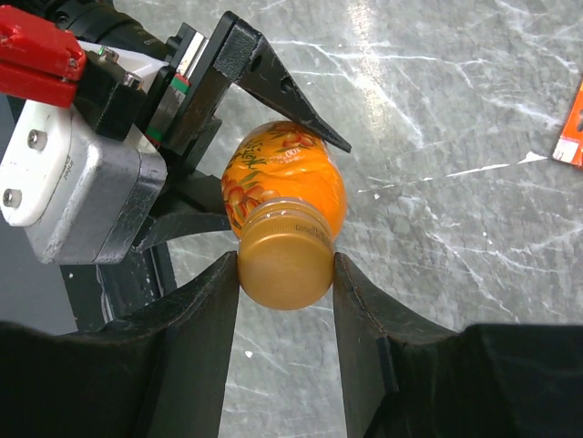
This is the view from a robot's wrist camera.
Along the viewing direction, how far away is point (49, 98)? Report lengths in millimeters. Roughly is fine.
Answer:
Approx. 85 mm.
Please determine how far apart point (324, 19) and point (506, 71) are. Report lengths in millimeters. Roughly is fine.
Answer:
Approx. 193 mm.
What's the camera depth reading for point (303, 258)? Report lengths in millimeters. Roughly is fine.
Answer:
Approx. 134 mm.
